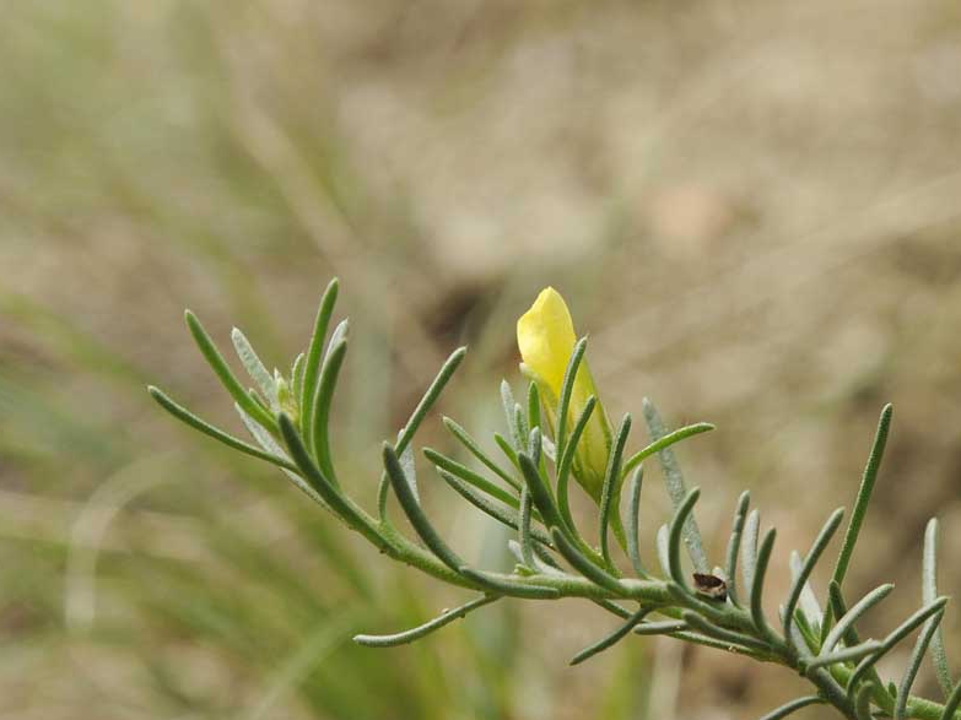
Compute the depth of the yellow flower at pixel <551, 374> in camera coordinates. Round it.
0.18m

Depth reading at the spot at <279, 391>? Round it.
0.18m

